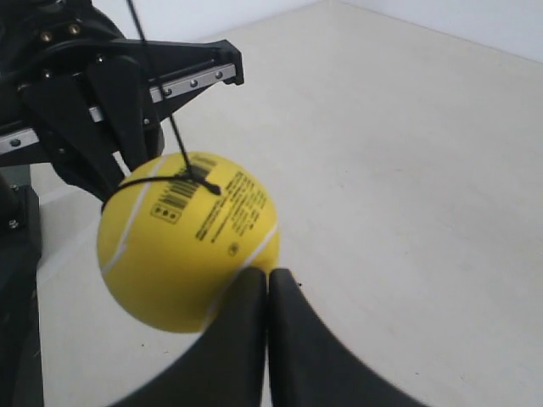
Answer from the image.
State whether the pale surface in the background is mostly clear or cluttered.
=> The pale surface is mostly clear.
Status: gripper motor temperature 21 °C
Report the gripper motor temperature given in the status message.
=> The gripper motor temperature is 21 °C.
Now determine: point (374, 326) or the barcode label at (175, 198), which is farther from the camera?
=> point (374, 326)
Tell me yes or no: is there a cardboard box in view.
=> No, there is no cardboard box in view.
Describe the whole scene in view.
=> A rounded yellow object with dark printing, a barcode and thin white lines is at the gripper, with a thin dark cord across it. Black mechanical gripper parts with metallic strips are at the upper left, and another dark shape rises from the bottom edge. The background is a plain, pale surface.
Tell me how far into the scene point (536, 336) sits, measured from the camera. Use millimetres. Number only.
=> 292
